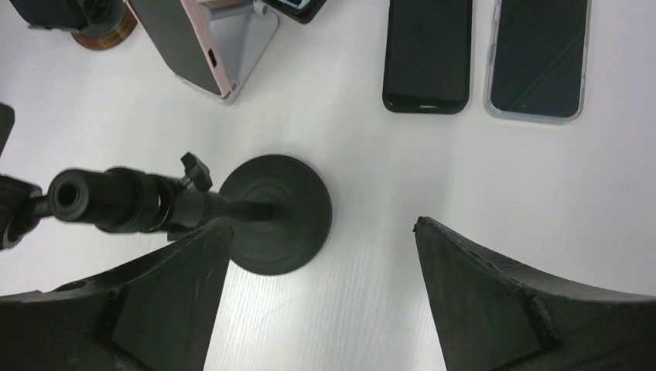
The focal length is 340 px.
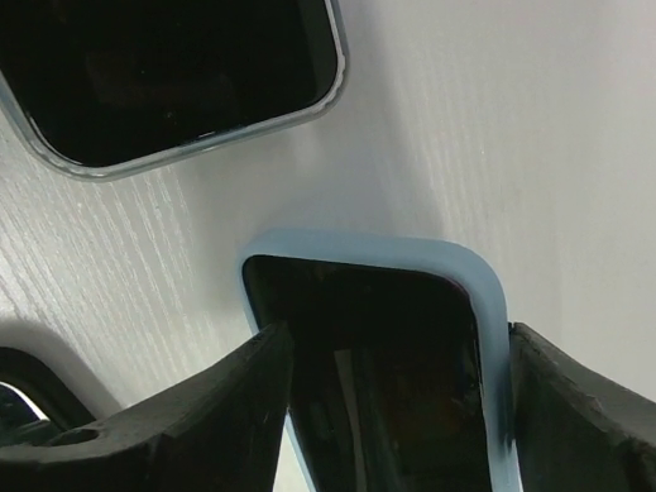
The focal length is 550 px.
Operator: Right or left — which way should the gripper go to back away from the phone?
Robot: Right.
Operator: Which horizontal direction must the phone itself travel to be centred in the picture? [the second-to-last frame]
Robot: Left.
